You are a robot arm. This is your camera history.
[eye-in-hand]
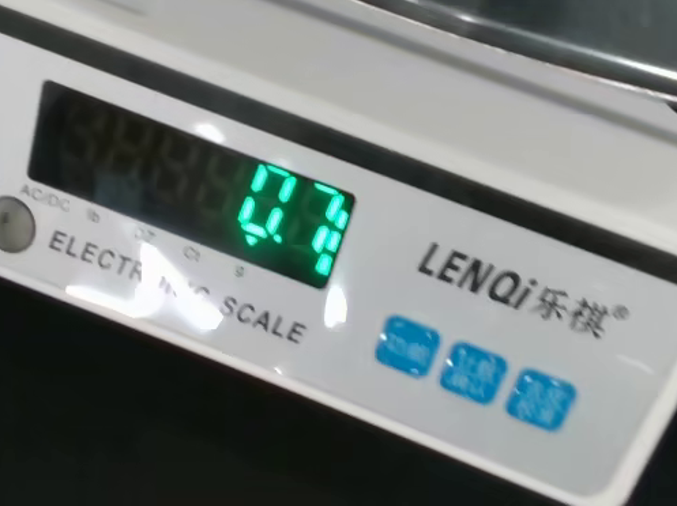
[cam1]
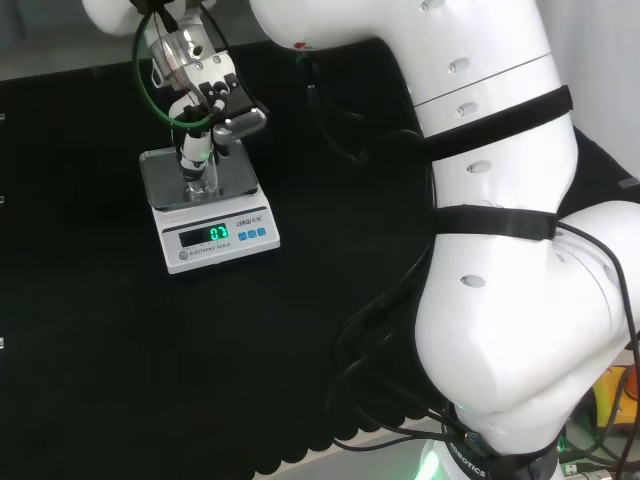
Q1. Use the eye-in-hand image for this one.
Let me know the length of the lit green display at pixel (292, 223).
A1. 7.6 centimetres

